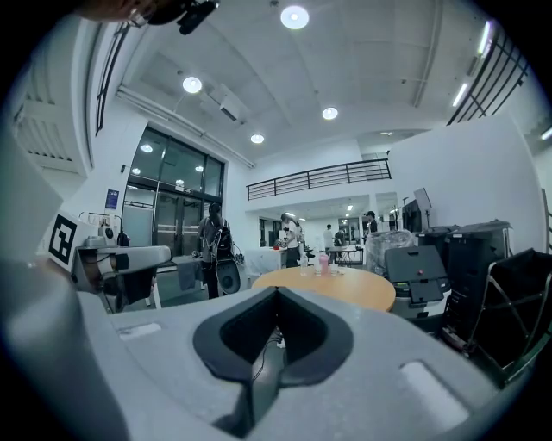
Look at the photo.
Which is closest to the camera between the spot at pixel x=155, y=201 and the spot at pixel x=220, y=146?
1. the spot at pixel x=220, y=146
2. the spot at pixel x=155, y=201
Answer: 2
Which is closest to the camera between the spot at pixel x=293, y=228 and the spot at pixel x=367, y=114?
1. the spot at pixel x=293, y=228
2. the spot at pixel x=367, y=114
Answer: 1
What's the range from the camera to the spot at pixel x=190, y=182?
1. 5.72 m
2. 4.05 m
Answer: 2
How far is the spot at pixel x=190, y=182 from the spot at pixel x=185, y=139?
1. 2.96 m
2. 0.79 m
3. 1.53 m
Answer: 3
